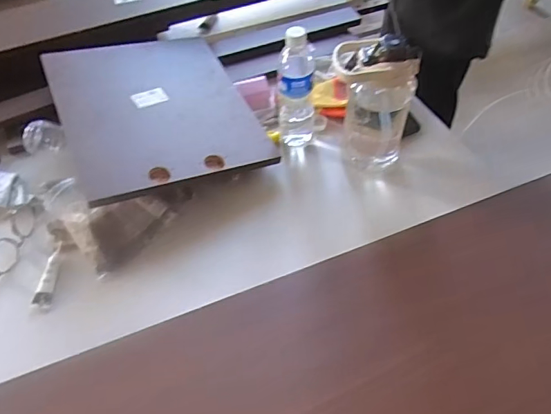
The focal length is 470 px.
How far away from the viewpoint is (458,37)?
45.99 inches

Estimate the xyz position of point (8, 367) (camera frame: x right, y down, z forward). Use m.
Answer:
(-0.374, 0.224, 0.664)

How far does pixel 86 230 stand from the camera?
758mm

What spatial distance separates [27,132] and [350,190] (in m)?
0.589

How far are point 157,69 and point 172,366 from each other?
1.967 feet

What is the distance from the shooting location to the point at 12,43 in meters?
0.980

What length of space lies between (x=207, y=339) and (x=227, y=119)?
41.1 cm

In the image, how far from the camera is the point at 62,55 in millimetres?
939

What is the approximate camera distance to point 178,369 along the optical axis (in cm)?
67.5

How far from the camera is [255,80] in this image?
39.18 inches

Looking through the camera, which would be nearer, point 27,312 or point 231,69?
point 27,312

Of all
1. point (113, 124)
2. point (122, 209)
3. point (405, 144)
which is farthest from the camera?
point (405, 144)

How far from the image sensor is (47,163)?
35.29 inches

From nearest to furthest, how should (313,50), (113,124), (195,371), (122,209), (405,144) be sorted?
(195,371)
(122,209)
(113,124)
(405,144)
(313,50)

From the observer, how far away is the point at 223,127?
0.877 m

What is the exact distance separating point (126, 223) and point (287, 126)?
1.153 feet

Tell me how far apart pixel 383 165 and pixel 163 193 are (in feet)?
1.319

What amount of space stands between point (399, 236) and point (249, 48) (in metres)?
0.578

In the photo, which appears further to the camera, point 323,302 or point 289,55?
point 289,55

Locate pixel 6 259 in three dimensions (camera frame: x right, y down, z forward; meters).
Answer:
(-0.425, 0.083, 0.749)

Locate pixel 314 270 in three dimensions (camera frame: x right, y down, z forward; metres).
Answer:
(0.060, 0.097, 0.728)

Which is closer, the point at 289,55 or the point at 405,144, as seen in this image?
the point at 289,55

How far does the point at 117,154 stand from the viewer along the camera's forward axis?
79.4 cm
